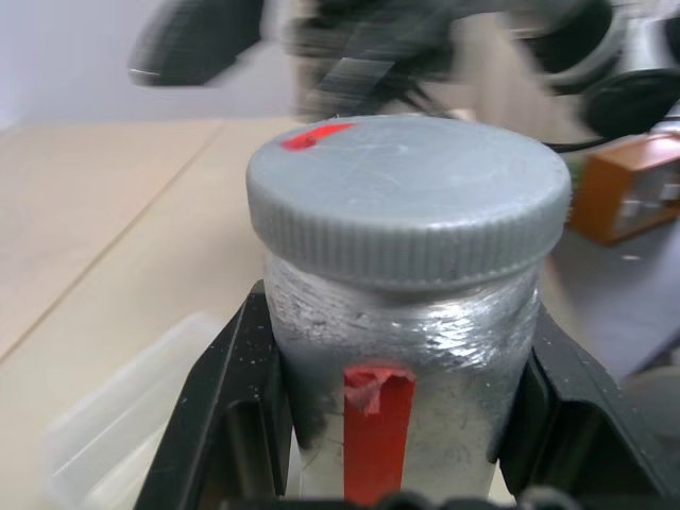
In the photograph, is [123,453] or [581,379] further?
[123,453]

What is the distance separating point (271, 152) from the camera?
0.066 metres

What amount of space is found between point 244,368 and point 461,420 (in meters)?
0.034

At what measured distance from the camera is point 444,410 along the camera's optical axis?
6.1 cm

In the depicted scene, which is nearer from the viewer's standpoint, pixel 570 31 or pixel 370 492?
pixel 370 492

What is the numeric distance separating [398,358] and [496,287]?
1.6 centimetres

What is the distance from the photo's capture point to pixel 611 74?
276mm

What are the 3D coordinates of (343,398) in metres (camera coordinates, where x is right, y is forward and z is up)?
(0.000, 0.062, -0.021)

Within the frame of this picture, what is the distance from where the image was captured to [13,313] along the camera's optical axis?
32.4 centimetres

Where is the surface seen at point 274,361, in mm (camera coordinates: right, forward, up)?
(-11, 66, -17)

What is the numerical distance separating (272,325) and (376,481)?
0.102 feet

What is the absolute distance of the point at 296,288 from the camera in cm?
5.9

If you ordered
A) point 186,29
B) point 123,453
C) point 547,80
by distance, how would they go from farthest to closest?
point 547,80 → point 123,453 → point 186,29

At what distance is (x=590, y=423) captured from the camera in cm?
5.8

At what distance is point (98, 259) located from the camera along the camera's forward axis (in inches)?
14.94

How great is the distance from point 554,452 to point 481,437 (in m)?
0.011

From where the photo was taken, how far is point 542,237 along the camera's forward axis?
0.054 metres
